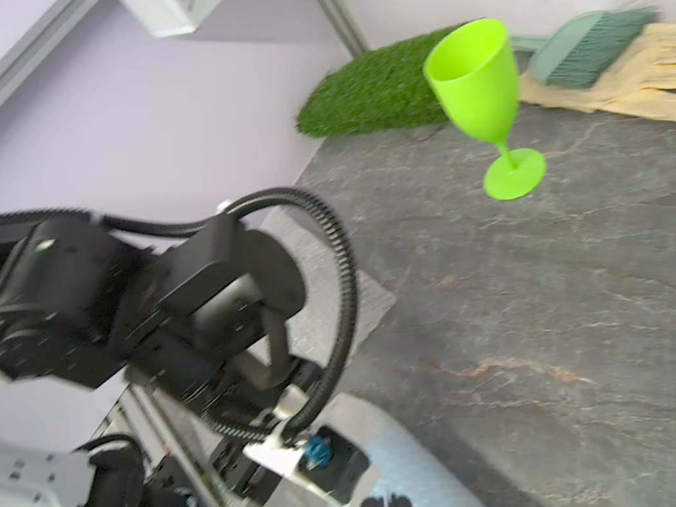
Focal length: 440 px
### Which is at a greater distance from the camera, the surface at <109, 473> or the surface at <260, 429>?
a) the surface at <109, 473>
b) the surface at <260, 429>
a

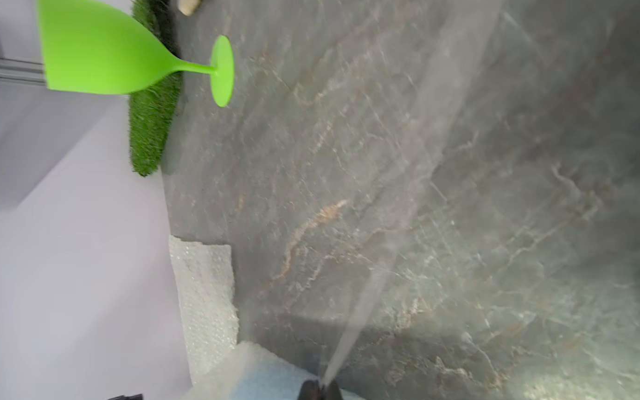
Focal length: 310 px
### Which is at a greater distance from the camera, the surface at <443, 182> or the surface at <261, 22>?
a) the surface at <443, 182>
b) the surface at <261, 22>
b

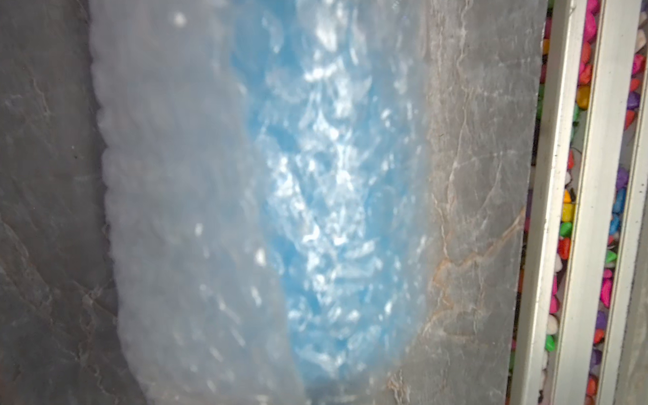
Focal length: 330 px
### Which is at a greater distance from the camera, the surface at <27, 41> or the surface at <610, 61>?
a) the surface at <27, 41>
b) the surface at <610, 61>
b

